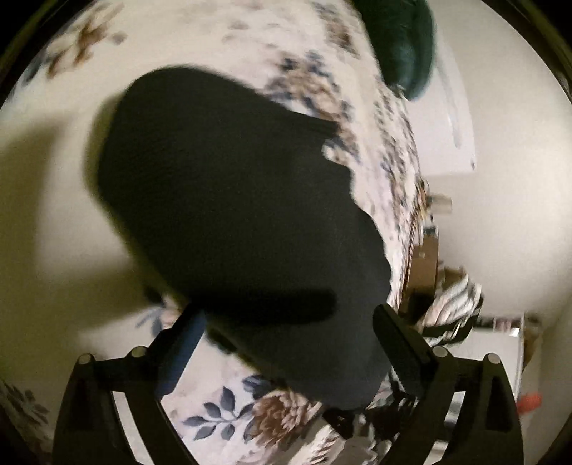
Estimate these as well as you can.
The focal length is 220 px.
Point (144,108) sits 9.7 centimeters from the camera.
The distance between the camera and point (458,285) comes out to 137.2 centimeters.
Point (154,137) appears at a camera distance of 10.4 centimeters.
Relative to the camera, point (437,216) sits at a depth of 156.8 centimeters.
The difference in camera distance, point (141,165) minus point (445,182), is -122.9 centimeters.
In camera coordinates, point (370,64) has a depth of 50.1 centimeters.
